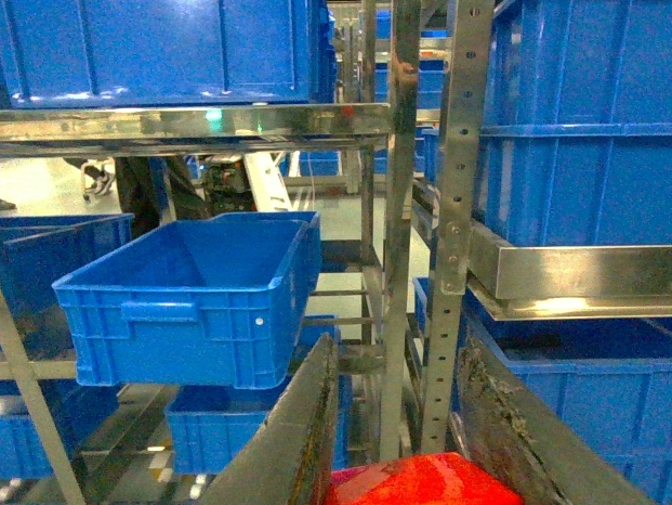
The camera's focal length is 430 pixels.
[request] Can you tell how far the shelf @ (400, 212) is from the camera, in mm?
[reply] Roughly 650 millimeters from the viewpoint.
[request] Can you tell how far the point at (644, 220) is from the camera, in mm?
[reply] Roughly 556 millimeters from the viewpoint.
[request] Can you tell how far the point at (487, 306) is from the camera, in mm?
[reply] Roughly 633 millimeters from the viewpoint.
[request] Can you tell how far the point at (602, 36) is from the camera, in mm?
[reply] Roughly 509 millimeters from the viewpoint.
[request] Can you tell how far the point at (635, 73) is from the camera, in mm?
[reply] Roughly 516 millimeters from the viewpoint.
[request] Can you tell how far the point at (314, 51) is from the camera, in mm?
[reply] Roughly 640 millimeters from the viewpoint.
